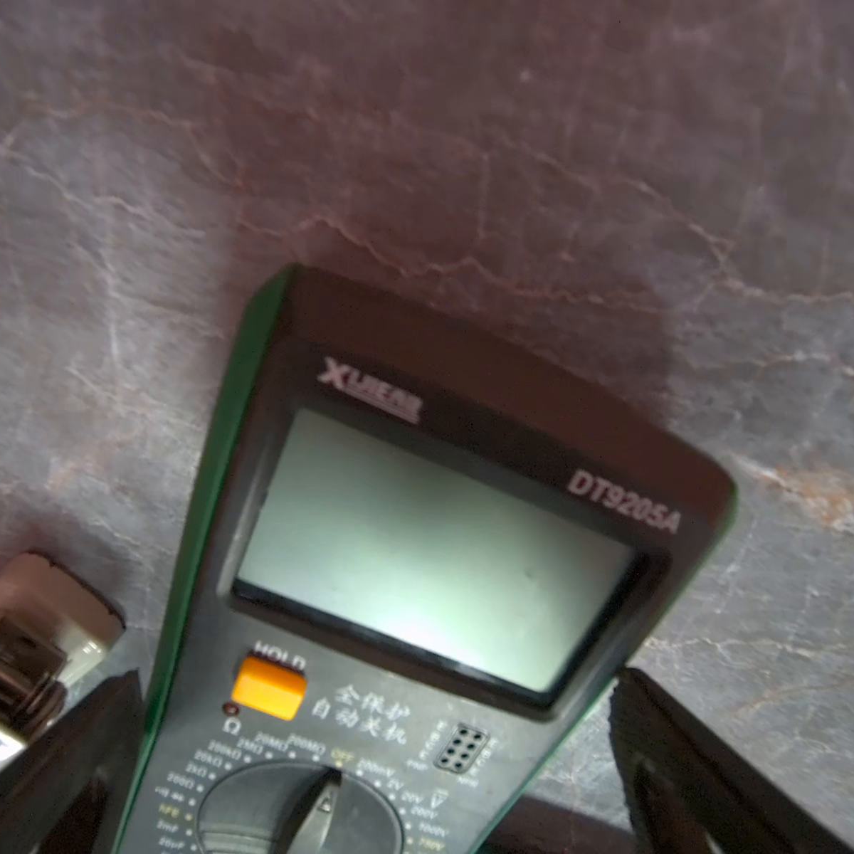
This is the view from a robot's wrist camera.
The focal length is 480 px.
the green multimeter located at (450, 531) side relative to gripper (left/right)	Right.
